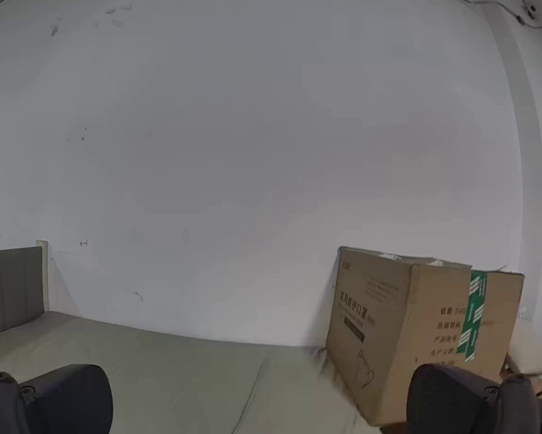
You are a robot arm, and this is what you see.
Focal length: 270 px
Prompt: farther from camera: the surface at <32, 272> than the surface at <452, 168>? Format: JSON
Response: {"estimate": false}

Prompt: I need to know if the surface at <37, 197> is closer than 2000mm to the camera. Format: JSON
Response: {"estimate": true}

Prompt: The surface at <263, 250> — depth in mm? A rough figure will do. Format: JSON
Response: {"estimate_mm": 1190}

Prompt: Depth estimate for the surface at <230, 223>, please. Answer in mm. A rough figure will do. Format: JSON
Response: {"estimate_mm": 1183}

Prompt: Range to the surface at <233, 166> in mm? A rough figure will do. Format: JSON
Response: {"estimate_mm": 1195}

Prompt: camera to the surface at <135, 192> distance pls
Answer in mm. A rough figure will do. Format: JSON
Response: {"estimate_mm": 1151}

